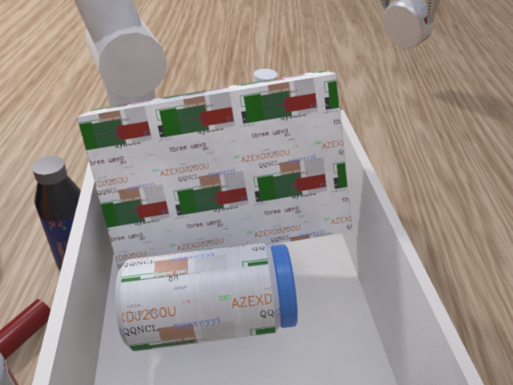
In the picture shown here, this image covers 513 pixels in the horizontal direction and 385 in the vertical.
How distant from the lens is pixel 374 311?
48.8 cm

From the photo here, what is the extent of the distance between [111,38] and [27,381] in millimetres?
390

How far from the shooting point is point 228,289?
379 mm

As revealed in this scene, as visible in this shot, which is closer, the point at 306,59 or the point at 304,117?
the point at 304,117

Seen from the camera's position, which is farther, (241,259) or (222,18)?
(222,18)

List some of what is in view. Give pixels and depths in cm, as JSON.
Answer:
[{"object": "jar", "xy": [205, 296], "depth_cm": 37.7}, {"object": "box", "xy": [221, 167], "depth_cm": 44.7}]

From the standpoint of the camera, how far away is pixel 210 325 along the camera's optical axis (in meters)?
0.381

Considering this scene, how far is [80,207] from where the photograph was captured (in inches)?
17.14

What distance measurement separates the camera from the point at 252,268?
386 mm

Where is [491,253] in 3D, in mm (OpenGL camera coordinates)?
(291, -76, -577)

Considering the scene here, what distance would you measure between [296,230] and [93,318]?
0.212 metres

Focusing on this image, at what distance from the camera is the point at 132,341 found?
15.01 inches

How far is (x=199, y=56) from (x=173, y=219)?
605 millimetres

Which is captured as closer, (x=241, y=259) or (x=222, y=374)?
(x=241, y=259)

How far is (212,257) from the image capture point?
398 millimetres

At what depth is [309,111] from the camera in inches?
17.17

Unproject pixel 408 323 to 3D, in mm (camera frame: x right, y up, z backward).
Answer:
(133, -115, -408)

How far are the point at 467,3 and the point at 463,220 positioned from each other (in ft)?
3.126
